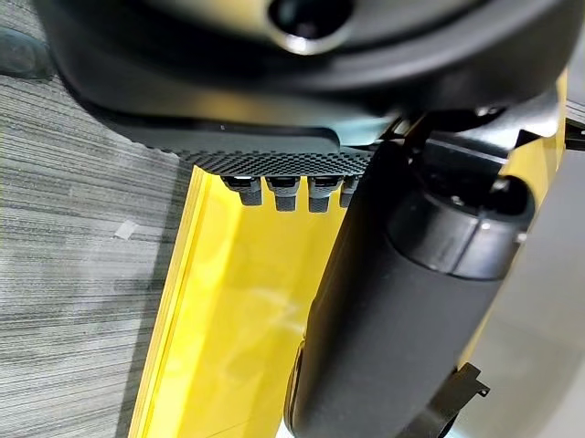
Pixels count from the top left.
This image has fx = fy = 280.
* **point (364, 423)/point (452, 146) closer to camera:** Point (452, 146).
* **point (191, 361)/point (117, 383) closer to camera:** Point (191, 361).
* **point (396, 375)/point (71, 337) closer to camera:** Point (396, 375).
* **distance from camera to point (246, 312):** 24 inches.
